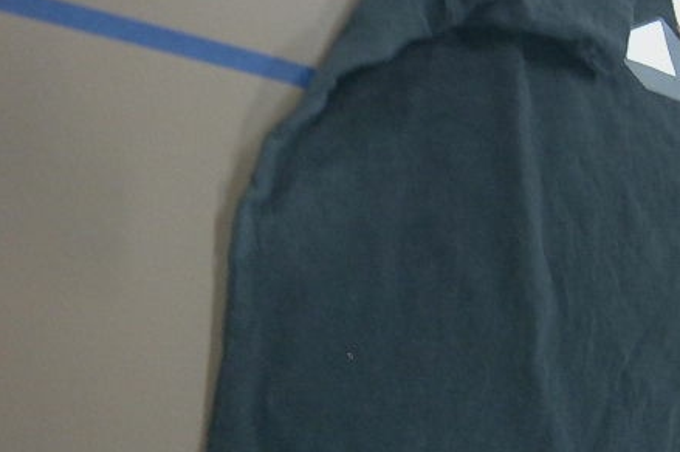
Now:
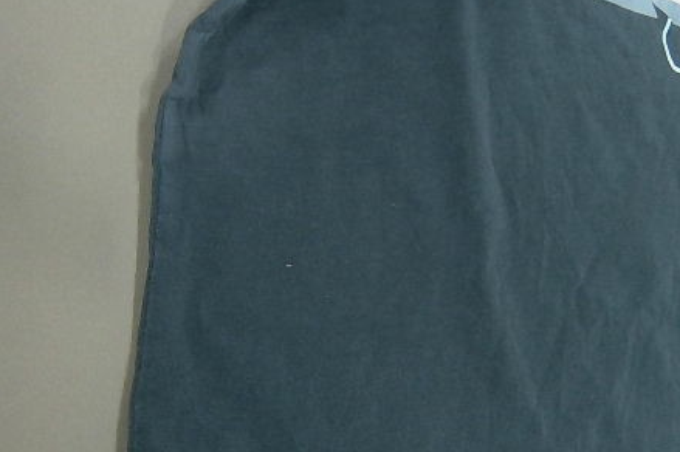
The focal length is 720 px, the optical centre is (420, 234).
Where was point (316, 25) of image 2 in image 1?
[381, 124]
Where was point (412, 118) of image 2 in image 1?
[468, 210]
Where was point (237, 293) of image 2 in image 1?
[303, 383]
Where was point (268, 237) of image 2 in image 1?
[333, 329]
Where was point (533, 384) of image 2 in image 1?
out of view
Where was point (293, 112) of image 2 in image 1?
[358, 208]
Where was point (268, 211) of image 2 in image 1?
[333, 303]
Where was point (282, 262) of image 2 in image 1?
[345, 352]
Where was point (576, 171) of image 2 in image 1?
[622, 257]
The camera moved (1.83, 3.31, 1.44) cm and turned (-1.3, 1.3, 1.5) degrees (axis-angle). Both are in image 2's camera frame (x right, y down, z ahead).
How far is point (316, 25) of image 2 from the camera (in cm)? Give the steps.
Match in image 1: (381, 124)
Lens distortion: small
With the camera's turn undone = (381, 124) rotated by (1.3, -1.3, -1.5) degrees = (361, 108)
Disparity in y = 108 - 25 = 83 px
Pixels from centre = 108 - 234 = -126 px
Depth = (focal length * move down - pixels from centre * move ahead) / disparity = (720 * 3.31 - (-126) * 1.44) / 83 = (2383.2 - (-181.44)) / 83 = 2564.64 / 83 = 30.9 cm
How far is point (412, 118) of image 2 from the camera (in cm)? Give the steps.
Match in image 1: (468, 210)
Lens distortion: small
With the camera's turn undone = (468, 210) rotated by (1.3, -1.3, -1.5) degrees = (451, 193)
Disparity in y = 193 - 118 = 75 px
Pixels from centre = 193 - 234 = -41 px
Depth = (focal length * move down - pixels from centre * move ahead) / disparity = (720 * 3.31 - (-41) * 1.44) / 75 = (2383.2 - (-59.04)) / 75 = 2442.24 / 75 = 32.6 cm
